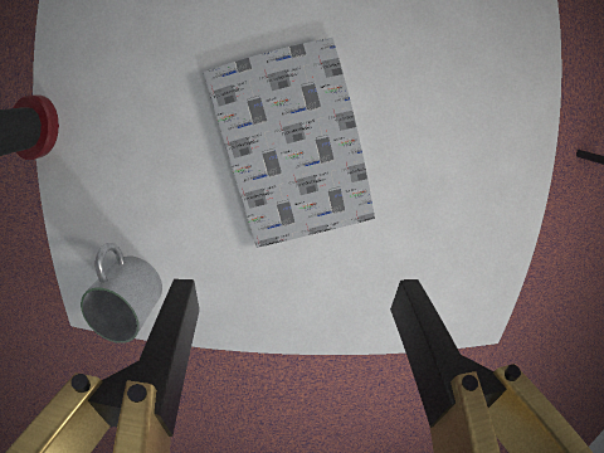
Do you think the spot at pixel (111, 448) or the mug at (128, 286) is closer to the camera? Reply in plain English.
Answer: The mug at (128, 286), it seems.
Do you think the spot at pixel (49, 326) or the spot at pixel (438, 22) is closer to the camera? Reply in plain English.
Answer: The spot at pixel (438, 22), it seems.
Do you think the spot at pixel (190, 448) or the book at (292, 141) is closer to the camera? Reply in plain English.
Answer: The book at (292, 141), it seems.
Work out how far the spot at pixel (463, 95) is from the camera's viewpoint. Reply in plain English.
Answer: About 0.336 metres from the camera.
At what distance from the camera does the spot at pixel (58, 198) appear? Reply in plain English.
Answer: 0.344 metres.
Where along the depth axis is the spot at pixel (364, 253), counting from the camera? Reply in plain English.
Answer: Depth: 0.397 metres.
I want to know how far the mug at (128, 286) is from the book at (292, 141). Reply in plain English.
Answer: Somewhere around 0.250 metres.
